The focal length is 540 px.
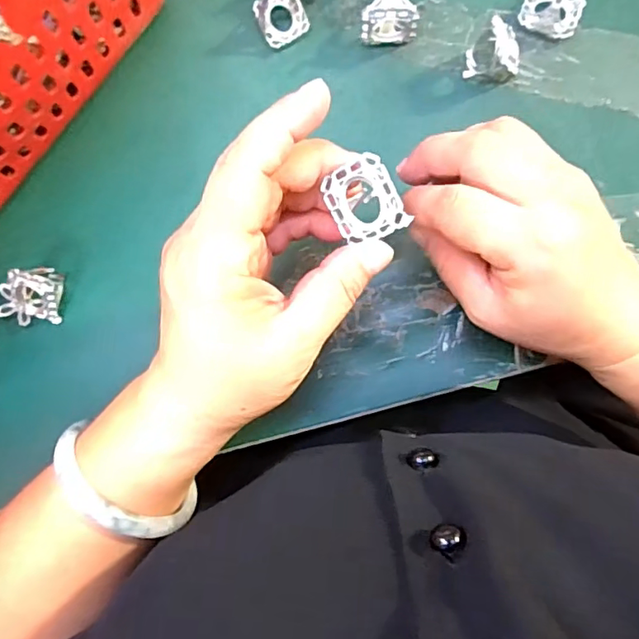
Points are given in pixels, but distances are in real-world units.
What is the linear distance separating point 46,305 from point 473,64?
272 millimetres

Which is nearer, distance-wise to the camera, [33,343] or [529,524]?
[529,524]

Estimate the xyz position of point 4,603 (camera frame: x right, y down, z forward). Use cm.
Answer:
(-13.4, 12.1, 22.0)

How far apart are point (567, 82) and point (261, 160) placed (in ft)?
0.701

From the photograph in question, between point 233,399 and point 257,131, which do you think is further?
point 233,399

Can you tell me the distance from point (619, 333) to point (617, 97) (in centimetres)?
15.0

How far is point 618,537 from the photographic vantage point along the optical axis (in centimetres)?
16.1

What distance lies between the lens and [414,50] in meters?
0.314

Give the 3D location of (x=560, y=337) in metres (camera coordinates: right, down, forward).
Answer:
(0.103, 0.008, 0.231)

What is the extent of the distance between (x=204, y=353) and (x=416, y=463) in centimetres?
9.1

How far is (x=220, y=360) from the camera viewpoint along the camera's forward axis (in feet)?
0.649

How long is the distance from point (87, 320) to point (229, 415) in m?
0.152

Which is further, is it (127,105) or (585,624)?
(127,105)

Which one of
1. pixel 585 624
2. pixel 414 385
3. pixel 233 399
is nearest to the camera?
pixel 585 624

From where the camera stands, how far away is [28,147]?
0.299 meters

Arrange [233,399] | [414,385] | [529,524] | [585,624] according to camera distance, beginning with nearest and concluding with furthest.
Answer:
[585,624]
[529,524]
[233,399]
[414,385]

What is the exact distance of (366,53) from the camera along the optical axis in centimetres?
31.5

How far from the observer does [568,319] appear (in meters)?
0.227

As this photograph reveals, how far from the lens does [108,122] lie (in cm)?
31.1

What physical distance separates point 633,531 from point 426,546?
63 mm

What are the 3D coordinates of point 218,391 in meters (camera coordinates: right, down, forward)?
(-0.039, 0.028, 0.203)

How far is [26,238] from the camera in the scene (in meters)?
0.315

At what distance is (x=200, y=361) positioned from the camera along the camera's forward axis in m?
0.200
